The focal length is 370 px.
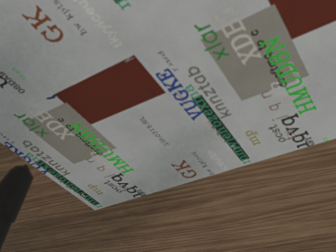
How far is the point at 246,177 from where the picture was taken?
0.753ft

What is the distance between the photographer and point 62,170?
0.245m

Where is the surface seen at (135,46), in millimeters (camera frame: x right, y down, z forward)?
(-15, -36, 167)

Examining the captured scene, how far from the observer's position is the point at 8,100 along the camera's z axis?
7.98 inches

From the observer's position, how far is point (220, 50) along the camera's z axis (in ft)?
0.533

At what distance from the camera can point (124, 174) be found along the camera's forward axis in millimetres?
241

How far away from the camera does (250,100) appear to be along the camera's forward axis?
182 millimetres

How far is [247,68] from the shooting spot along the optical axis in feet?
0.551

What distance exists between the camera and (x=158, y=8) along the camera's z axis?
0.496 feet

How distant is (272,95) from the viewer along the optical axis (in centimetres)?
17.8

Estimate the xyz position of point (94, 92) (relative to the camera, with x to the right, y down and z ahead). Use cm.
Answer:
(-3.7, -1.7, 19.1)
